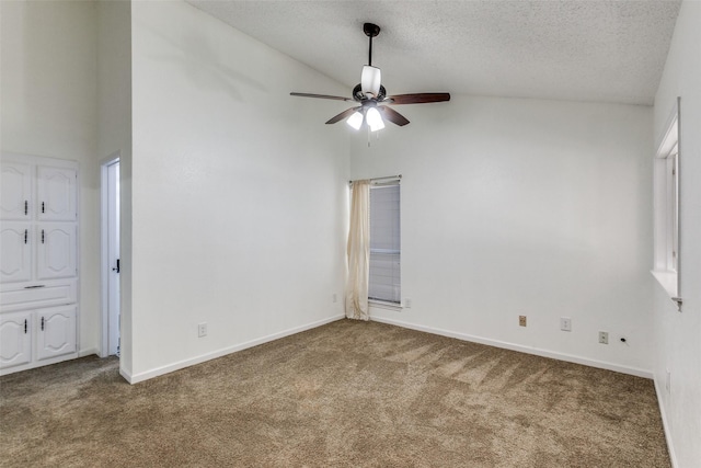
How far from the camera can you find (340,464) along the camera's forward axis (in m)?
1.88

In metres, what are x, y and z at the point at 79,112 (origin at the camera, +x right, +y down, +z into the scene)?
(-2.68, -1.20, 3.41)

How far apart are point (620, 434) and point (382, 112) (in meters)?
2.88

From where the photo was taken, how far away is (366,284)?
4742 mm

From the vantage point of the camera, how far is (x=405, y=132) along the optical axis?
438cm

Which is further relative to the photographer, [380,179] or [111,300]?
[380,179]

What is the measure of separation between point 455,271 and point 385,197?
1.39m

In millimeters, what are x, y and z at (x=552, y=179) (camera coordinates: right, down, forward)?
(1975, -535, 3377)

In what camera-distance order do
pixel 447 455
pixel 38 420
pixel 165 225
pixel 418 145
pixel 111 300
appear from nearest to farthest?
pixel 447 455
pixel 38 420
pixel 165 225
pixel 111 300
pixel 418 145

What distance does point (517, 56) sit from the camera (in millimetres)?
2588

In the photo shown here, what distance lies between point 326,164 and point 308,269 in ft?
4.63

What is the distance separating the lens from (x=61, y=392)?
270cm

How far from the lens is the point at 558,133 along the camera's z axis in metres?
3.33

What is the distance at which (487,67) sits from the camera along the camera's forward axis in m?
2.95

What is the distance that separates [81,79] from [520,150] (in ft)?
14.7

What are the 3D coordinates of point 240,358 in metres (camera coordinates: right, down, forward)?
(-1.08, 1.22, 3.38)

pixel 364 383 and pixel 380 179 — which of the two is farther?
pixel 380 179

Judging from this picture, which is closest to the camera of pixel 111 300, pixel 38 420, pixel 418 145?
pixel 38 420

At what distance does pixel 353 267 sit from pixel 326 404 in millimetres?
2436

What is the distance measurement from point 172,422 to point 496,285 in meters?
3.19

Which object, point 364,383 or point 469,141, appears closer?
point 364,383

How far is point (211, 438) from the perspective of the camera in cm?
210

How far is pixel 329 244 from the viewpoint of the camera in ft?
15.3
